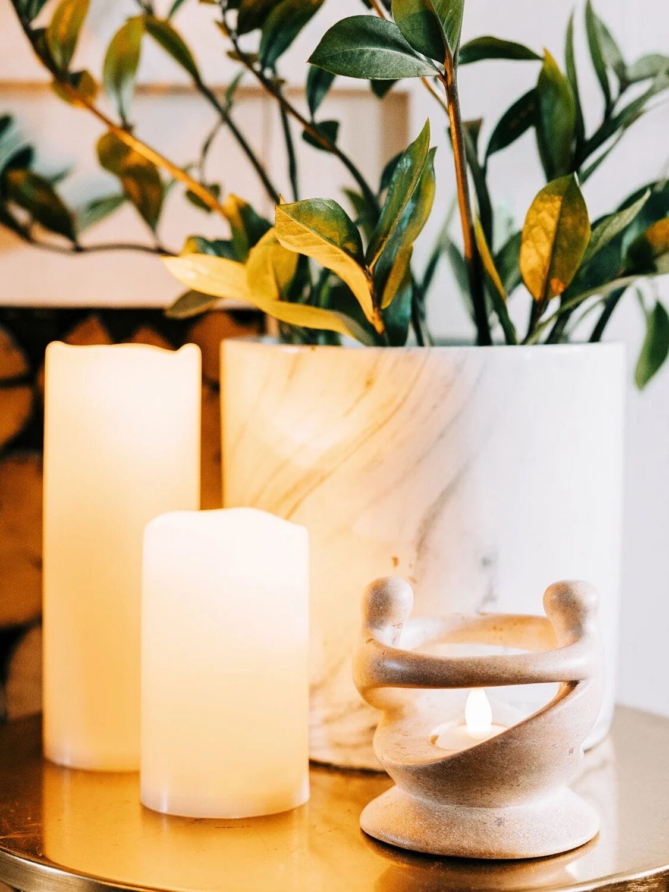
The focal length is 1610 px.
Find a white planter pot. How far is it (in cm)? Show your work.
Location: (429, 488)
Edges: (226, 488), (622, 484)
Apparent size = √((622 − 226)² + (488 − 484)²) = 396 px
True size ≈ 19.1 cm
Depth = focal length × true size / apparent size = 1610 × 19.1 / 396 = 77.7 cm
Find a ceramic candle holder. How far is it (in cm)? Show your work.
Location: (490, 768)
Edges: (472, 615), (490, 856)
Apparent size = √((490 − 472)² + (856 − 615)²) = 242 px
True size ≈ 10.3 cm
Depth = focal length × true size / apparent size = 1610 × 10.3 / 242 = 68.5 cm
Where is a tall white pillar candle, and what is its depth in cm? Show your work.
Location: (104, 533)
Edges: (79, 765), (129, 347)
Apparent size = √((129 − 79)² + (765 − 347)²) = 421 px
True size ≈ 20.9 cm
Depth = focal length × true size / apparent size = 1610 × 20.9 / 421 = 79.9 cm
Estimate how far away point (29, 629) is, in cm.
98.8
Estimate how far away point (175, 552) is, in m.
0.739
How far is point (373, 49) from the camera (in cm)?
70.1
